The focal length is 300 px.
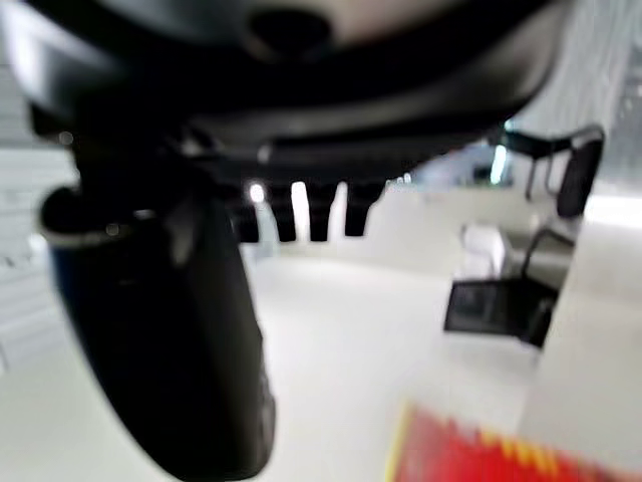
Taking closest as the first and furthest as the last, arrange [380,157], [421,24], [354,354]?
[421,24]
[380,157]
[354,354]

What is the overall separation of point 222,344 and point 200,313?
1.0cm

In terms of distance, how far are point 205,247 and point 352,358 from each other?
1.44 m

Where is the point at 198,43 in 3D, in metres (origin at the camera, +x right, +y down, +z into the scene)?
(-0.017, -0.029, 0.042)

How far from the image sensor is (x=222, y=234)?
0.07 metres

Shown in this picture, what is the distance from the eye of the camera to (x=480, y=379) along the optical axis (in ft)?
4.22

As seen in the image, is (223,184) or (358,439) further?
(358,439)

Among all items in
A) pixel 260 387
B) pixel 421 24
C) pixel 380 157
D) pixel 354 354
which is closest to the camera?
pixel 421 24

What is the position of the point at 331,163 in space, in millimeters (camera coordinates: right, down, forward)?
(3, -19, 64)

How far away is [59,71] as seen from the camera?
0.04m

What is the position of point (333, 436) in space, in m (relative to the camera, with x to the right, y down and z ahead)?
(0.049, 0.620, 1.039)

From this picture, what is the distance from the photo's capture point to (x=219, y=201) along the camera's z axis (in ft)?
0.24

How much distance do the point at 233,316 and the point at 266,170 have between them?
0.115 feet

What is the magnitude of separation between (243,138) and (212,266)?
0.03m

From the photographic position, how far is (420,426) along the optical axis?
235 mm

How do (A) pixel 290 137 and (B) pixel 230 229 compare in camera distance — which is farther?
(B) pixel 230 229

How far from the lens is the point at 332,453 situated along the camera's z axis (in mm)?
983

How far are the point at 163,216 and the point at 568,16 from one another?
7.1cm

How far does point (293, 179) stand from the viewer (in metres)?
0.07

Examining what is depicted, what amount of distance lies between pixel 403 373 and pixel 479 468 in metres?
1.21

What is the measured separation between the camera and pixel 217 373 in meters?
0.07

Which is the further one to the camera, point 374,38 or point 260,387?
point 260,387

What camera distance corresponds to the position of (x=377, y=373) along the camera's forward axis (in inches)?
51.92
